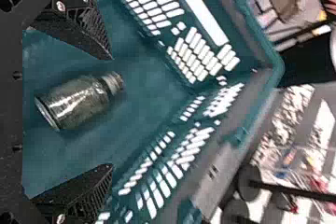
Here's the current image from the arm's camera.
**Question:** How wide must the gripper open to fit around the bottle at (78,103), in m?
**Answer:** I'd say 0.062 meters.

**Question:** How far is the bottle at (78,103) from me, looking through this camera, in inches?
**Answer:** The camera is 12.1 inches from the bottle at (78,103).

